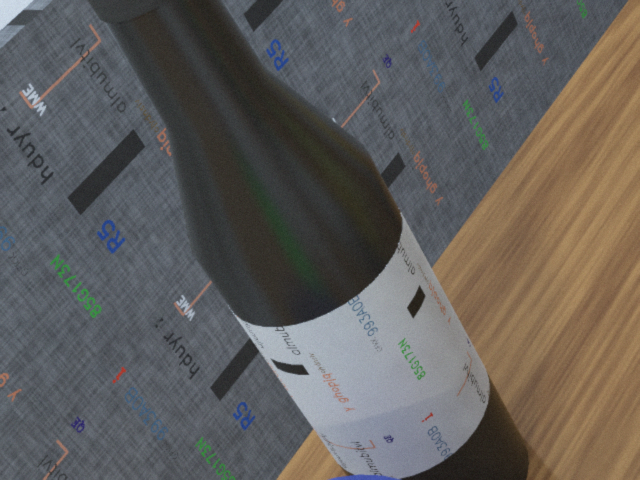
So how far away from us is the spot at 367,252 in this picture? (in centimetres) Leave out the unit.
34.3
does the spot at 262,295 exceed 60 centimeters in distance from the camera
No
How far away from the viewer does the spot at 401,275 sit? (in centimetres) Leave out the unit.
35.5
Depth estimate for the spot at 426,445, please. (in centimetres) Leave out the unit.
38.2
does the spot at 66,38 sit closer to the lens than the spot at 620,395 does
No
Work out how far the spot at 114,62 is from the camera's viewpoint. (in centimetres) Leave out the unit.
71.0
